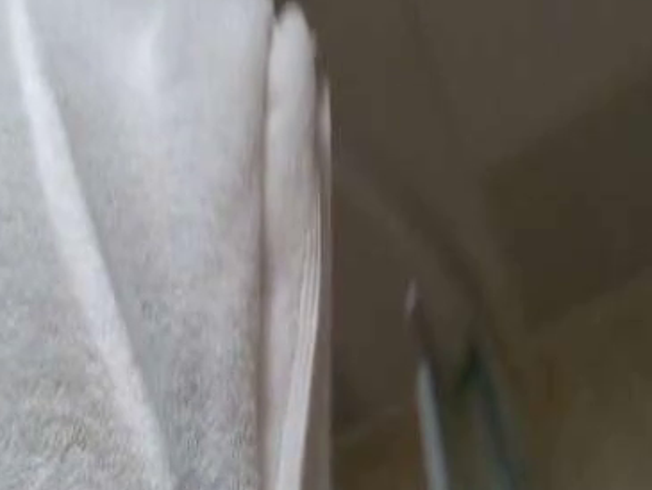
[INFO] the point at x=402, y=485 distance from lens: 1.007 m
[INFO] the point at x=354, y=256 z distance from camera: 0.960 m
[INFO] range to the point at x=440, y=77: 0.836 m
